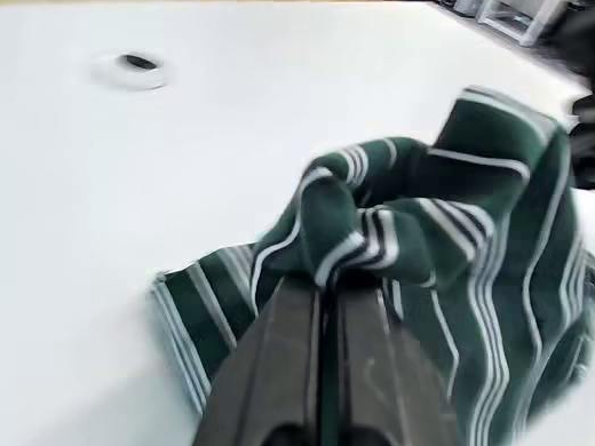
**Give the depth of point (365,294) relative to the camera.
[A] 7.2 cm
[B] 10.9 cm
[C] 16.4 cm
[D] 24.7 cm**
A

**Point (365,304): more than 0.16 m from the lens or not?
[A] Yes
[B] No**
B

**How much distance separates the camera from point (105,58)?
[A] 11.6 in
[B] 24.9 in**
A

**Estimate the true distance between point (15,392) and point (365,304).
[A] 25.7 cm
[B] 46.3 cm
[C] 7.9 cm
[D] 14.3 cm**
D

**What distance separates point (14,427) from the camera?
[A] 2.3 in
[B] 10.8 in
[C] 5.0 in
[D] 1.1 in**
C

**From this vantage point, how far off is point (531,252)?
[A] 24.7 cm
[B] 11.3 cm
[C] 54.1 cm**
B

